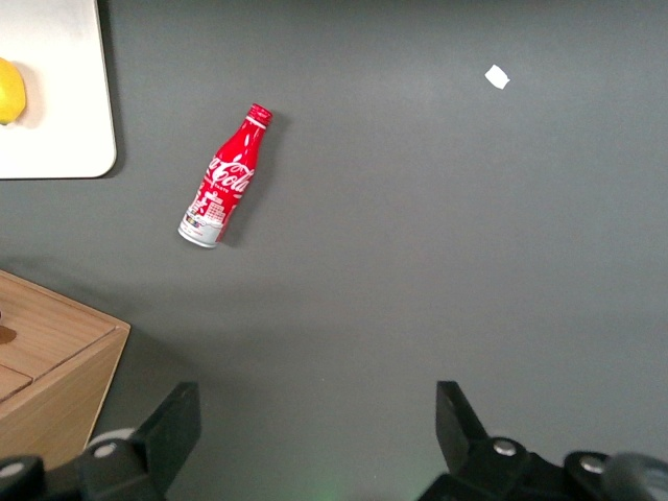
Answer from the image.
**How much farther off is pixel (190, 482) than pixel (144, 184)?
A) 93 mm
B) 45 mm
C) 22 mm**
A) 93 mm

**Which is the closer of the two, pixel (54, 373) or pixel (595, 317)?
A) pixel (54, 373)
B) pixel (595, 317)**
A) pixel (54, 373)

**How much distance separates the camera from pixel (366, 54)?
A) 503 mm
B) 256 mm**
A) 503 mm

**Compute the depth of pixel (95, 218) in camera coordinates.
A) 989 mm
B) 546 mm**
B) 546 mm

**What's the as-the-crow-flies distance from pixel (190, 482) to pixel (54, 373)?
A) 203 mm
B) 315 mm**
B) 315 mm

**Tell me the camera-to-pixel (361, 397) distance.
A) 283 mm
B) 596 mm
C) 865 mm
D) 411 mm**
B) 596 mm

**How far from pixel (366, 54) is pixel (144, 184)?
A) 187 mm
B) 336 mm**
B) 336 mm

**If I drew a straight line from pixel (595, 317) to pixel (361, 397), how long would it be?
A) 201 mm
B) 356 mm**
B) 356 mm

